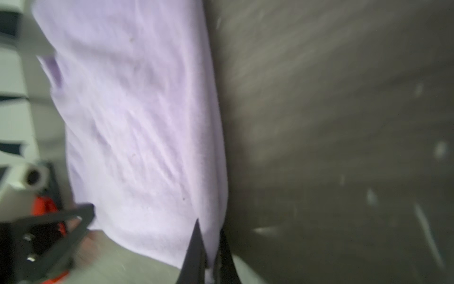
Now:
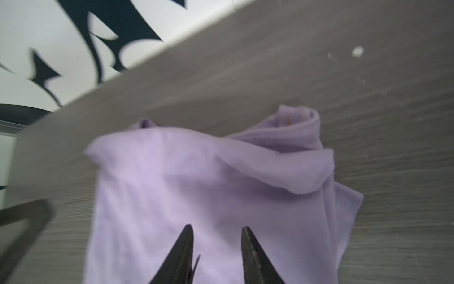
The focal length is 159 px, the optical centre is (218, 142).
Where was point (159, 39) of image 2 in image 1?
out of view
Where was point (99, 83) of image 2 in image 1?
out of view
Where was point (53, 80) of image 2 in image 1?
out of view
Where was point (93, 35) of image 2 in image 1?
out of view
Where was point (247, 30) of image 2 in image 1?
out of view
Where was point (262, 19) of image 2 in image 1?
out of view
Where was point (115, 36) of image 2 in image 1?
out of view
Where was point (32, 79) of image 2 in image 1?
out of view
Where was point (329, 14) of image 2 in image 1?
out of view
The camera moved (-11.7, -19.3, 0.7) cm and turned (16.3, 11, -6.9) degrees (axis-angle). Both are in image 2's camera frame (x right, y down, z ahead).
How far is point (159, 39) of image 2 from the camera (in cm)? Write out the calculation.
In image 1: out of view, so can't triangulate
Estimated depth ≈ 25.4 cm
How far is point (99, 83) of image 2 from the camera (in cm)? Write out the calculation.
In image 1: out of view, so can't triangulate
Estimated depth ≈ 32.4 cm
